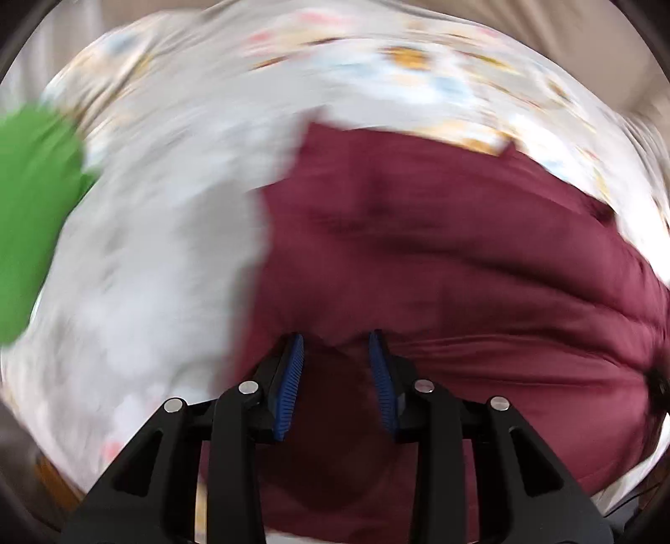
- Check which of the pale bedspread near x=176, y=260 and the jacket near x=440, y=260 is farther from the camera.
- The pale bedspread
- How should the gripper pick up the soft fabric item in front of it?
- Pinch a loose fold or edge of the fabric gently and lift slowly so it doesn't snag.
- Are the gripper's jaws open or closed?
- Open
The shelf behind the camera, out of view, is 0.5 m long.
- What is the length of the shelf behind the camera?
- 0.5 m
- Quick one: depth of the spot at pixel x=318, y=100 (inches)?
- 9.2 inches
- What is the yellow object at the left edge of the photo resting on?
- It's green, not yellow; it's on the pale printed fabric.
